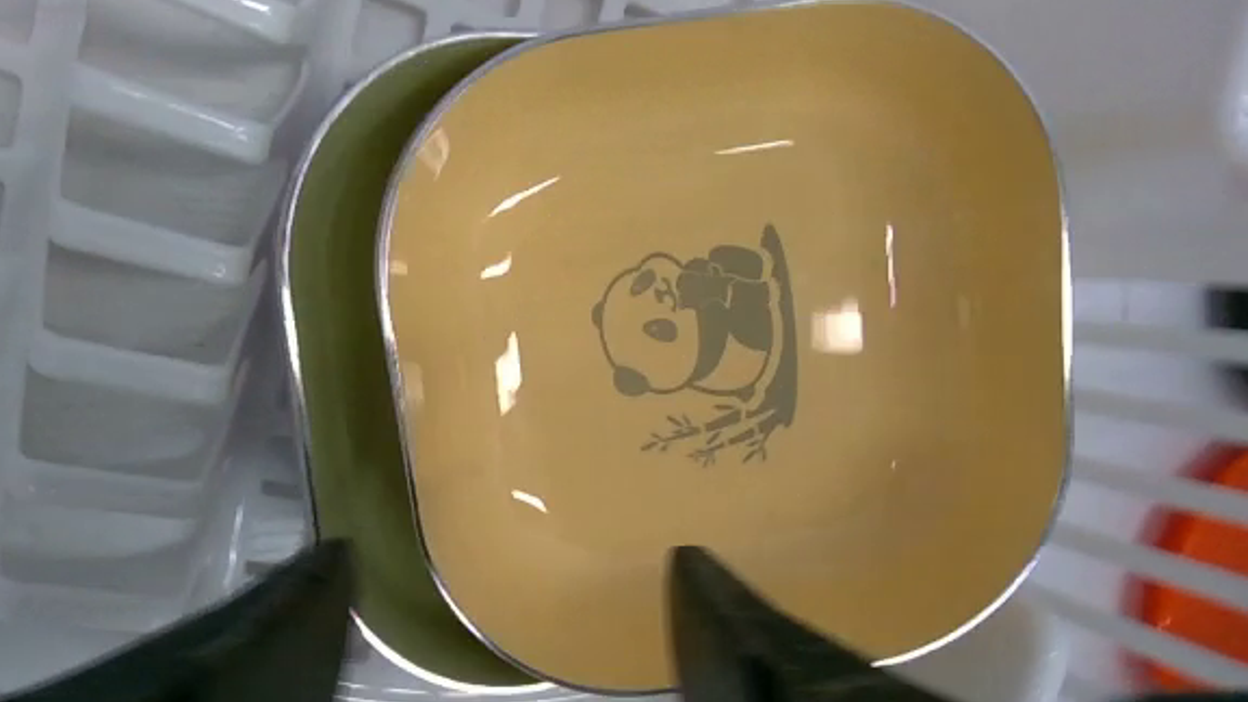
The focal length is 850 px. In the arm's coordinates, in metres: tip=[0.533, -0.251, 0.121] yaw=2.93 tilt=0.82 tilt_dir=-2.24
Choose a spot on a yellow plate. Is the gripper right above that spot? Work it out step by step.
Yellow plate: pixel (729, 330)
Going straight down, the gripper lands at: (472, 540)
Gap right in the image ≈ 0.058 m
Gap up in the image ≈ 0.040 m
Image right, in the arm's axes = (cos(yaw), sin(yaw)) = (cos(2.93), sin(2.93)) = (-0.978, 0.210)
Image up, in the arm's axes = (-sin(yaw), cos(yaw)) = (-0.210, -0.978)
Move = gap right * image right + gap up * image up = 0.058 * (-0.978, 0.210) + 0.040 * (-0.210, -0.978) = (-0.065, -0.027) m
Goal = tip + move = (0.533, -0.251) + (-0.065, -0.027) = (0.468, -0.278) m
Length of the move = sqrt((-0.065)^2 + (-0.027)^2) = 0.070 m
Lined up (within 0.02 m)? 0.070 >= 0.02, so no
